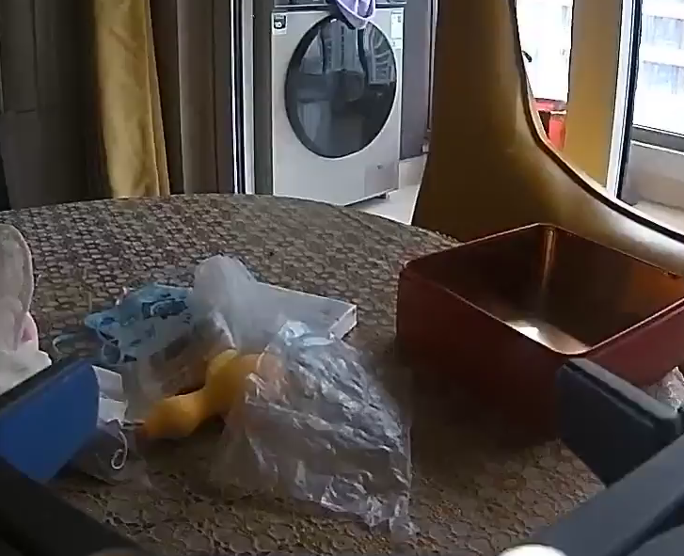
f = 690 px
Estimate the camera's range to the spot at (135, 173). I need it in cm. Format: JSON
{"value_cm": 188.3}

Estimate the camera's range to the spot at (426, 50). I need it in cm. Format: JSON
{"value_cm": 257.9}

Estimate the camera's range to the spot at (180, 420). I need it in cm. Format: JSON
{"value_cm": 43.9}

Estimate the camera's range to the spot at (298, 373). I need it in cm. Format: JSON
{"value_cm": 46.8}

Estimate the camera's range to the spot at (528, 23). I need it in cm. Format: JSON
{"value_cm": 283.7}

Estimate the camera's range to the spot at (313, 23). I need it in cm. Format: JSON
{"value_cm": 205.5}

